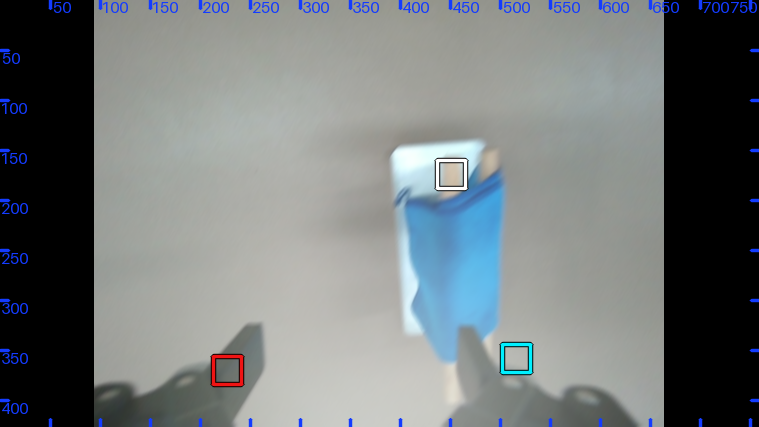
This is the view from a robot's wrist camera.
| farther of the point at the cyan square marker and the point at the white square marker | the point at the cyan square marker |
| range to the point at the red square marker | 120 mm |
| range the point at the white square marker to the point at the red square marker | 211 mm |
